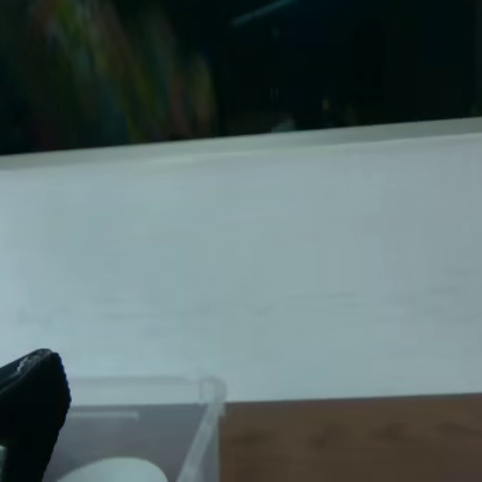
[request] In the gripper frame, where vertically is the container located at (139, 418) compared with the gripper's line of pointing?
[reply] 31.1 cm down
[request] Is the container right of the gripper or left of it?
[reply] left
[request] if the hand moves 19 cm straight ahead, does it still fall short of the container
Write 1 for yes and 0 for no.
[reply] 1
